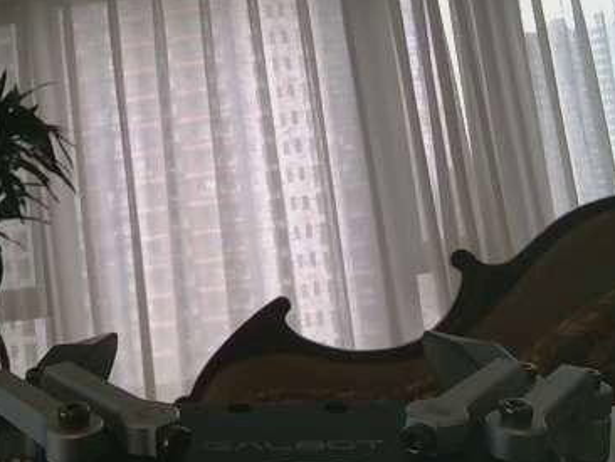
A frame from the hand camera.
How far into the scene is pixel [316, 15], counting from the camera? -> approximately 8.6 ft
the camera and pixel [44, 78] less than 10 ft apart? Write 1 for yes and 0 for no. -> 1
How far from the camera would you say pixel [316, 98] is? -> approximately 8.6 ft
